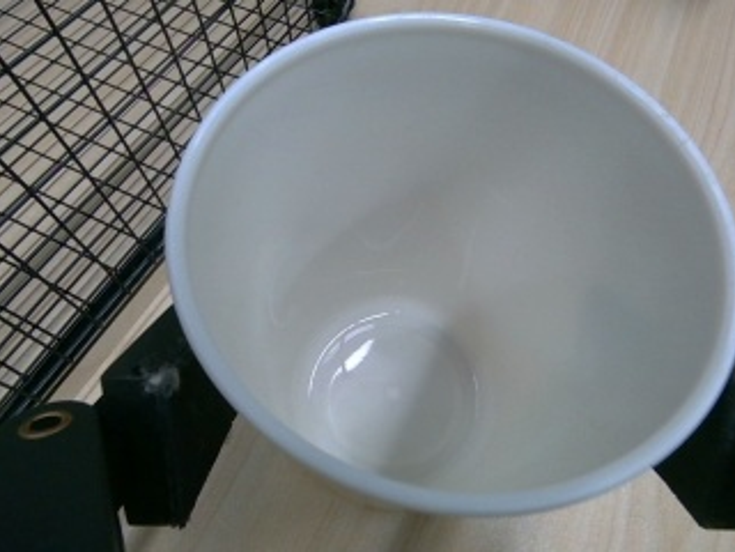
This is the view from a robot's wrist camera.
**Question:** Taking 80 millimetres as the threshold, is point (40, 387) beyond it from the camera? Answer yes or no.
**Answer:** Yes.

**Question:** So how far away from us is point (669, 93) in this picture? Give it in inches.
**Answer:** 8.5 inches.

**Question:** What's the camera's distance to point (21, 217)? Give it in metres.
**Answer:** 0.174 metres.

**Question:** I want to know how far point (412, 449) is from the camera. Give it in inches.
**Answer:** 4.4 inches.

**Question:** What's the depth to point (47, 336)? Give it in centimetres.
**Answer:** 15.5 centimetres.

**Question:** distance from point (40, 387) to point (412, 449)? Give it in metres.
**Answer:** 0.110 metres.

